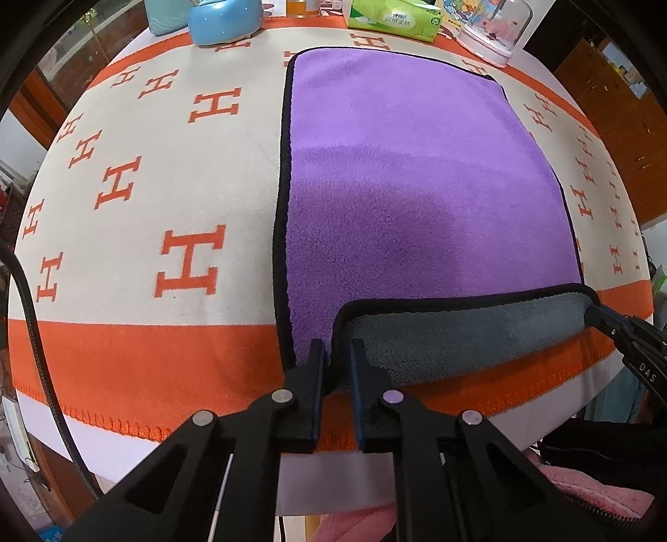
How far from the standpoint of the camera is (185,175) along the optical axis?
0.155 metres

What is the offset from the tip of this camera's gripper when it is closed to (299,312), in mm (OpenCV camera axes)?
(-18, -18, 9)

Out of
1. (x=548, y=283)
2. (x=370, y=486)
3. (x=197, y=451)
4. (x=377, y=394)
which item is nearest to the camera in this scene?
(x=197, y=451)

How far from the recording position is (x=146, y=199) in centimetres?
14.9

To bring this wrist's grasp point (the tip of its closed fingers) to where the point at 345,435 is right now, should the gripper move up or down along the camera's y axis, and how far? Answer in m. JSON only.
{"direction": "down", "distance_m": 0.055}

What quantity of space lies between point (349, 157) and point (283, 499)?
0.235 metres

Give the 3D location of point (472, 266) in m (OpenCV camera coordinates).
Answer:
(0.096, -0.011, 0.157)

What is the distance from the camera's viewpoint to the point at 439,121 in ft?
0.603

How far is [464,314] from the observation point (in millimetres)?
144

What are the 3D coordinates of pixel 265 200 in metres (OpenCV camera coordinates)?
(-0.043, -0.053, 0.156)

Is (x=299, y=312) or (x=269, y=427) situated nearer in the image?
(x=269, y=427)

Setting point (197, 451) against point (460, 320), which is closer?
point (197, 451)

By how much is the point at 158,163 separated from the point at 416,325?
0.735 feet

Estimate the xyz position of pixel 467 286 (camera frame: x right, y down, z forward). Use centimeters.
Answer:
(9.0, 0.3, 15.3)

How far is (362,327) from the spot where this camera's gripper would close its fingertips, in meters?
0.020

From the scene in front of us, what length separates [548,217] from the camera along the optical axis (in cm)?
18.0

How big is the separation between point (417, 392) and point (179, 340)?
14.8cm

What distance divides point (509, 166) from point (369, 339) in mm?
213

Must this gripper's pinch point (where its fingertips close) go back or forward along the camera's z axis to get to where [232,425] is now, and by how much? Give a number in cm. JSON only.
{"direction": "back", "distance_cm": 6.4}

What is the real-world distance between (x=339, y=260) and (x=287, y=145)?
0.095m

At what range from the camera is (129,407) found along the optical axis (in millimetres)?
118

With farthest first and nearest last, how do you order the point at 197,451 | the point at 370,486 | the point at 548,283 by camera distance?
the point at 548,283 → the point at 370,486 → the point at 197,451

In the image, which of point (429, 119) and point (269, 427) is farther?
point (429, 119)

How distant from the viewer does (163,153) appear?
0.518 feet

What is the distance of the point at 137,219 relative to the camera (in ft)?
0.476

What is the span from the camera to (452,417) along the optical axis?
0.069 metres

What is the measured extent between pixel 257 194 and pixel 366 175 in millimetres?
73
